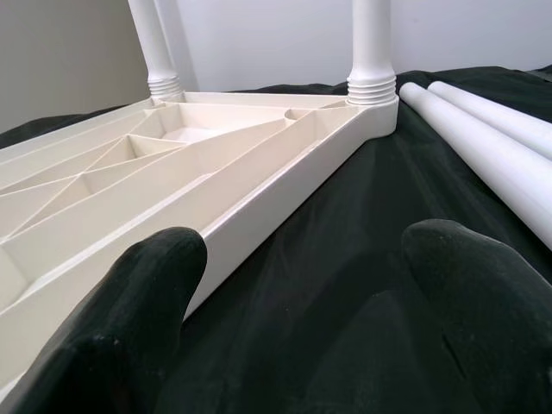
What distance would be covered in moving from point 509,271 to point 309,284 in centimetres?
13.1

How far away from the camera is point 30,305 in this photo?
5.42 inches

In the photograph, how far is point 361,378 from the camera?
14.1cm

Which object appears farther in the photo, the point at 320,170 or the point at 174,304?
the point at 320,170

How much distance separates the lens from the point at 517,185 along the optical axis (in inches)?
7.99

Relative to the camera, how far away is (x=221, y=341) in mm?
166

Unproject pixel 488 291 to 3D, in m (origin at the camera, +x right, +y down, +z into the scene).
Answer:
(0.042, 0.018, 0.068)

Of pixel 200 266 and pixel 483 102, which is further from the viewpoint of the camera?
pixel 483 102

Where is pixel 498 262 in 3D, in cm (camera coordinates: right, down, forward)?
(4.6, 1.3, 7.2)

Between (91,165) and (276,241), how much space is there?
0.216 meters

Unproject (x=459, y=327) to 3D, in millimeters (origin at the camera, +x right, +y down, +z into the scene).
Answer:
(40, 28, 76)

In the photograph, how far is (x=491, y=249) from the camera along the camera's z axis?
0.248 ft

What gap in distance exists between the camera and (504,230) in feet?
0.659

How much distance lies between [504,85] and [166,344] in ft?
1.787

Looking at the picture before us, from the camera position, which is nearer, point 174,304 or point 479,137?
point 174,304

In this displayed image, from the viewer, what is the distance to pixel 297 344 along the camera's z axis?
6.25 inches

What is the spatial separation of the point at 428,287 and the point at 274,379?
0.285ft

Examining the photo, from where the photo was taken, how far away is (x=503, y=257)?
2.86 inches

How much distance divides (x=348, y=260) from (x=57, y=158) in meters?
0.337

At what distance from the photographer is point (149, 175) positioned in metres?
0.269

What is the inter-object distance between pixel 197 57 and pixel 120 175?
43.3 cm

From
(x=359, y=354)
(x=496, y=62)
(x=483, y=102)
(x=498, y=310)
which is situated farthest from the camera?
(x=496, y=62)

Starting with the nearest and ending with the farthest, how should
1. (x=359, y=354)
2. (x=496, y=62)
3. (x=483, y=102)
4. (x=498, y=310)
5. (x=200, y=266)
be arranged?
(x=498, y=310)
(x=200, y=266)
(x=359, y=354)
(x=483, y=102)
(x=496, y=62)
